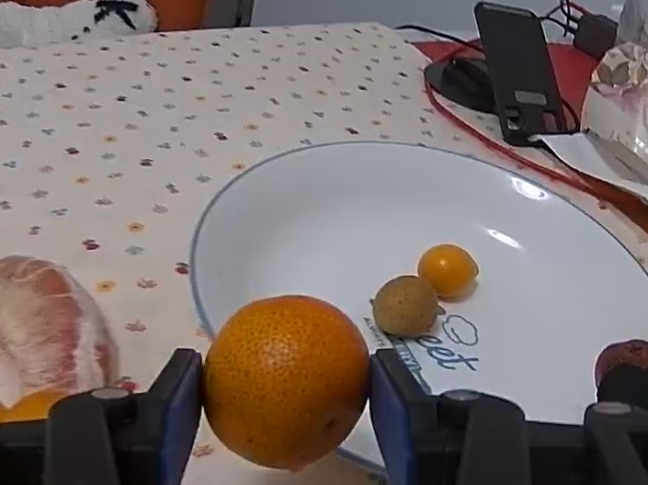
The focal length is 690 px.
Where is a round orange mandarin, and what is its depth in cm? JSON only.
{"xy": [288, 381], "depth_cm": 13.7}
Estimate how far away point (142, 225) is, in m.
0.328
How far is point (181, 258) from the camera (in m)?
0.312
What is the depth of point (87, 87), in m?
0.442
